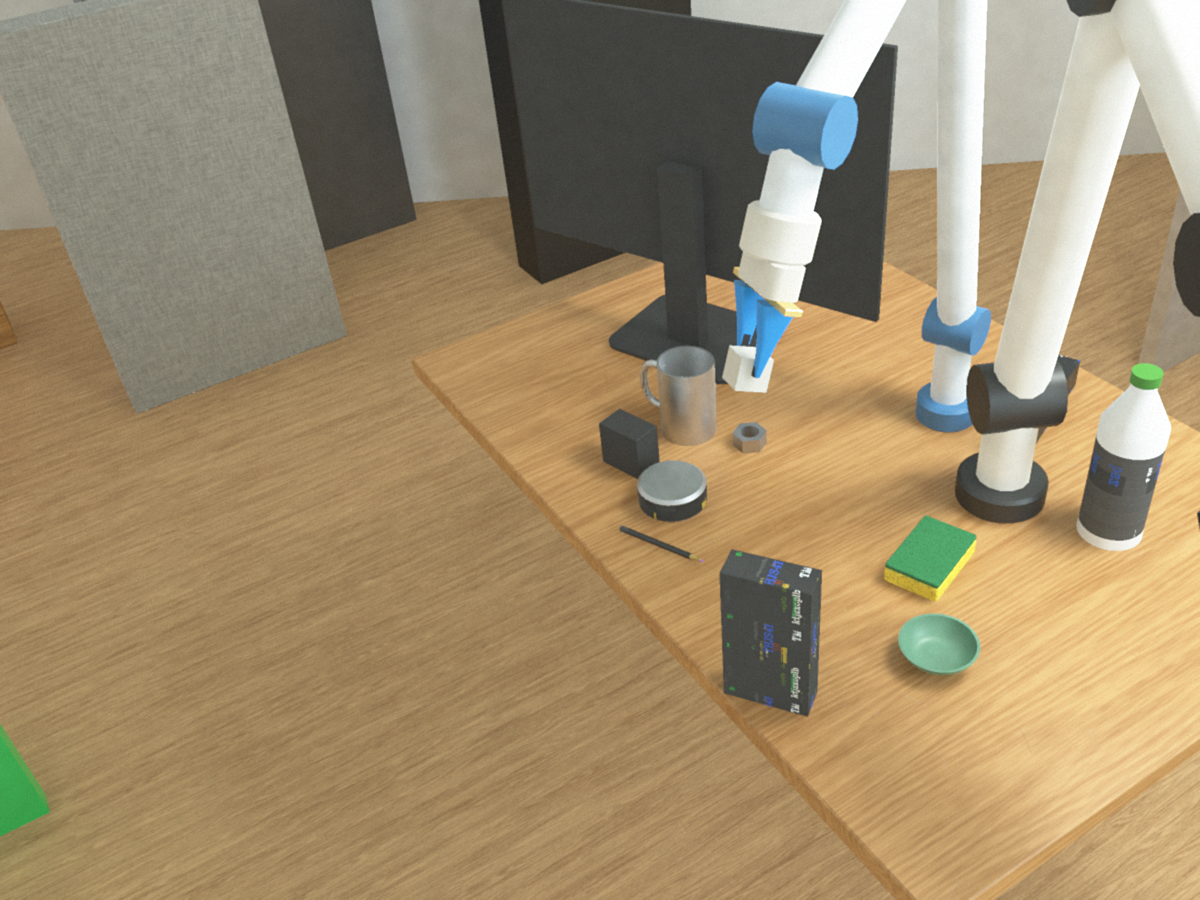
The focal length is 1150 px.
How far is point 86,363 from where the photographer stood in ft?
11.64

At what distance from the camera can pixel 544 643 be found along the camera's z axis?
2.46 meters

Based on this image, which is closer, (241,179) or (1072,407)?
(1072,407)

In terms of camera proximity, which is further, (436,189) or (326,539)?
(436,189)

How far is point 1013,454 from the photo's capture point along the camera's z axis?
130.5 centimetres

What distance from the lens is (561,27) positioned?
154.2 cm

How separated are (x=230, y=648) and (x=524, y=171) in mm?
1666

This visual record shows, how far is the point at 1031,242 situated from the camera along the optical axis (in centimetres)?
112.1

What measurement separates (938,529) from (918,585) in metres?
0.09

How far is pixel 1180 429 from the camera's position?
1.45 m

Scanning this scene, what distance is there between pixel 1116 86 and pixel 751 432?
0.65m

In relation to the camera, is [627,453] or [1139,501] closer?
[1139,501]

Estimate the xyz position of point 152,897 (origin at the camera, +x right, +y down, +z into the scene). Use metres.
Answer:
(-0.803, 0.803, 2.067)

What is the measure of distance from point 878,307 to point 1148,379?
1.250 ft

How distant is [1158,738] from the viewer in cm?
109.6

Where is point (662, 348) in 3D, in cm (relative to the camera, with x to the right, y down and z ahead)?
(9.1, -14.9, 168.5)

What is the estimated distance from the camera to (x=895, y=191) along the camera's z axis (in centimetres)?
396.2
